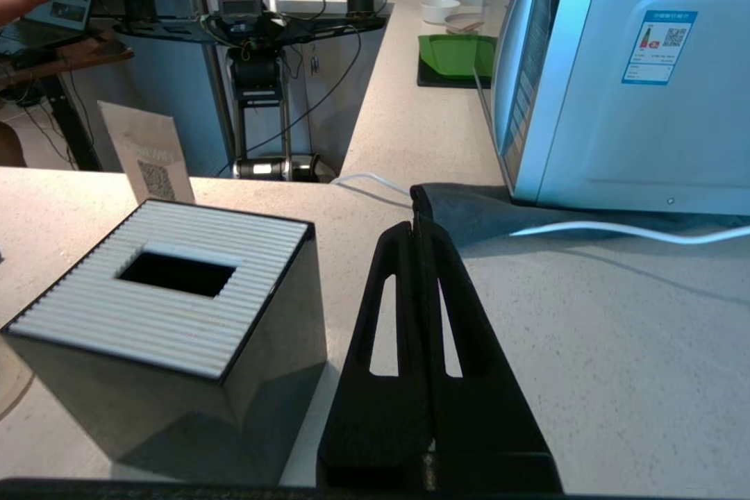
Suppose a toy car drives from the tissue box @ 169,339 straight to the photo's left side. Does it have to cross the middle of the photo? no
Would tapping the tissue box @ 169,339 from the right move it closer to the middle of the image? no
